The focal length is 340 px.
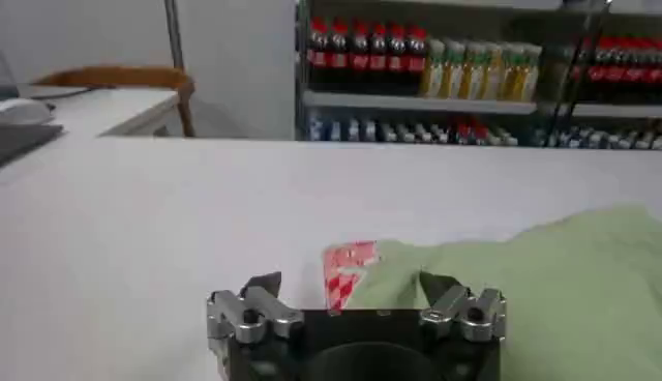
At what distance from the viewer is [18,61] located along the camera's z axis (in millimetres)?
1711

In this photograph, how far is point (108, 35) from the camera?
1671mm

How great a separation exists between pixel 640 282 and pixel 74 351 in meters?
0.445

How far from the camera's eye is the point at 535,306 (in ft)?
0.877

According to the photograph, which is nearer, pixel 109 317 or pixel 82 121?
pixel 109 317

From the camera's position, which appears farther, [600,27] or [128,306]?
[600,27]

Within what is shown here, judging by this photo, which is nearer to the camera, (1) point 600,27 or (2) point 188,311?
(2) point 188,311

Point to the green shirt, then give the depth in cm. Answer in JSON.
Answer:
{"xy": [538, 281], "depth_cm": 29.5}

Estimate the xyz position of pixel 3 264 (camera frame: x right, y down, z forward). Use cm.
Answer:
(-27.3, 5.8, 28.2)

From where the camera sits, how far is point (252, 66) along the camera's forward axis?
174.2 cm

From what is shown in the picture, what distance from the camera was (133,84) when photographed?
1.477 m

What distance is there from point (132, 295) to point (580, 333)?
33.3cm

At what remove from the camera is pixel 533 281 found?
295 mm

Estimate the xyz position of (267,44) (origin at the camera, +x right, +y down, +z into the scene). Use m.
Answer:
(-0.321, -0.748, 1.690)

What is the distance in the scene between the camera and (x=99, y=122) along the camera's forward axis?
25.22 inches

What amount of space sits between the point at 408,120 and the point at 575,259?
50.02 inches

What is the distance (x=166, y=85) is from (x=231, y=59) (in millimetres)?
394

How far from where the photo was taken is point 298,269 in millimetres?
293
